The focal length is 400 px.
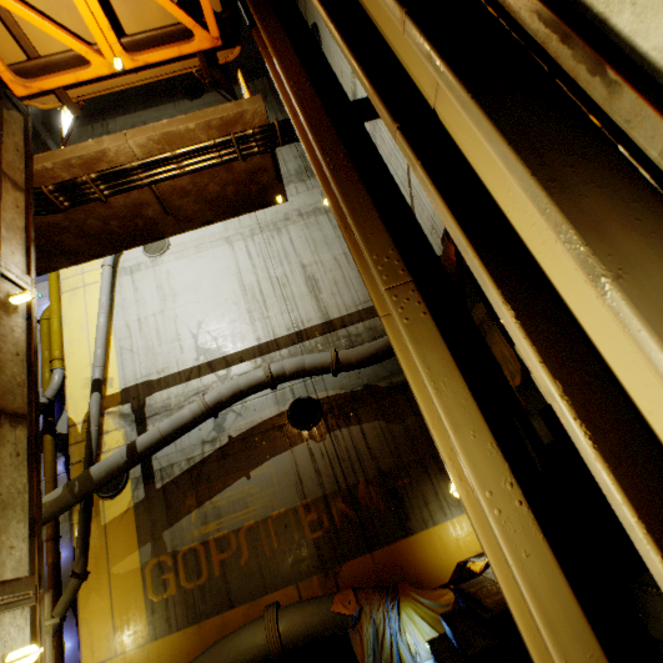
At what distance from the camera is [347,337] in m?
10.5

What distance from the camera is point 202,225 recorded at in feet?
24.4

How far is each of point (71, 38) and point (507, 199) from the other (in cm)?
537

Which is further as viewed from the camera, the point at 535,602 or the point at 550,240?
the point at 535,602

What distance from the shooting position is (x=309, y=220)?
12193 millimetres

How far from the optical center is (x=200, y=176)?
6512 mm

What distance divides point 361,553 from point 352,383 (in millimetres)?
3696

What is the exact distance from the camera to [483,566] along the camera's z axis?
660 cm

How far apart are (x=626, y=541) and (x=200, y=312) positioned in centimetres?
1006

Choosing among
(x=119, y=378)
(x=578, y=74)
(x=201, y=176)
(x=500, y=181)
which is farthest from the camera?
(x=119, y=378)

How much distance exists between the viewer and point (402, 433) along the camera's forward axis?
933 centimetres

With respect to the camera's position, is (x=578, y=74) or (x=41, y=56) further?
(x=41, y=56)

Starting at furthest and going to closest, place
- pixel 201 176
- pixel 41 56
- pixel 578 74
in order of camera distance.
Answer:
1. pixel 201 176
2. pixel 41 56
3. pixel 578 74

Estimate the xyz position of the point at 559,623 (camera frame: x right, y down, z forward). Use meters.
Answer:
(1.17, 1.50, 2.01)

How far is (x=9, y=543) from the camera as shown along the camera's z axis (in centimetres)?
321

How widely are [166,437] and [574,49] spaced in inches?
359

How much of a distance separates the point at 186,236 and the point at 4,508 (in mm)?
10125

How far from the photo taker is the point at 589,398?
3.79 ft

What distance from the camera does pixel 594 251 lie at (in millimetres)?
868

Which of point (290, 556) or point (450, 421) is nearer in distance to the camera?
point (450, 421)

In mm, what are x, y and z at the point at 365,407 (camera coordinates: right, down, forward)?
(826, 1842, 9658)

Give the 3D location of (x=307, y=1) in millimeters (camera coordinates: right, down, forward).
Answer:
(-717, -10153, 12287)

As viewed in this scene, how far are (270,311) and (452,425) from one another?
8.91m
